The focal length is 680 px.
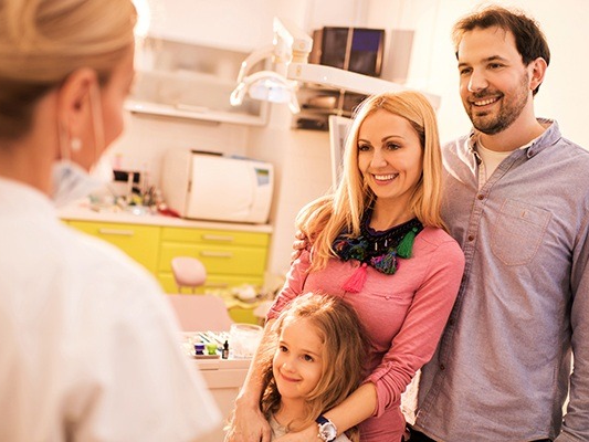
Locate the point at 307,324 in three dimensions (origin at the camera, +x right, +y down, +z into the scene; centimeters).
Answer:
(3, 25, 167)

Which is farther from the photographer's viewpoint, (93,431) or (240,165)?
(240,165)

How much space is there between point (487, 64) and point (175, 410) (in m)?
1.29

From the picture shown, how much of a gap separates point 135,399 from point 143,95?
432 centimetres

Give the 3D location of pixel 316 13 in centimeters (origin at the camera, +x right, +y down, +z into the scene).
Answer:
(15, -137, 447)

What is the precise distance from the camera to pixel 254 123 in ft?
16.3

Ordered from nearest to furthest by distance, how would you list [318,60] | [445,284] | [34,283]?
[34,283], [445,284], [318,60]

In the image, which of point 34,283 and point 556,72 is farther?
point 556,72

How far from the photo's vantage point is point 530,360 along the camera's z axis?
66.0 inches

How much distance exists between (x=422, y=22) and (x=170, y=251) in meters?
2.14

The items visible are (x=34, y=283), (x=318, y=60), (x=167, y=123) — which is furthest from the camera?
(x=167, y=123)

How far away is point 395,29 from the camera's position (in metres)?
4.24

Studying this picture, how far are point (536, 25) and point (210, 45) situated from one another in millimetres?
3350

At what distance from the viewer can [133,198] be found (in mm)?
4775

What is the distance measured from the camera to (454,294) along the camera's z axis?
1632mm

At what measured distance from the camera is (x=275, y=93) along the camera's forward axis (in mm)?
2626

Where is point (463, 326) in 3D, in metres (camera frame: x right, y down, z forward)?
(0.42, 0.26, 1.70)

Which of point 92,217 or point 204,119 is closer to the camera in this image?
point 92,217

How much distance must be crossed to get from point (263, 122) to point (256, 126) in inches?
8.3

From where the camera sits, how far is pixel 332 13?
14.8 feet

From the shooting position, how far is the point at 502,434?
1.67 metres

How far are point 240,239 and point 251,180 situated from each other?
414mm

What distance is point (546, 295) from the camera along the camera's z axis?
1.65 m
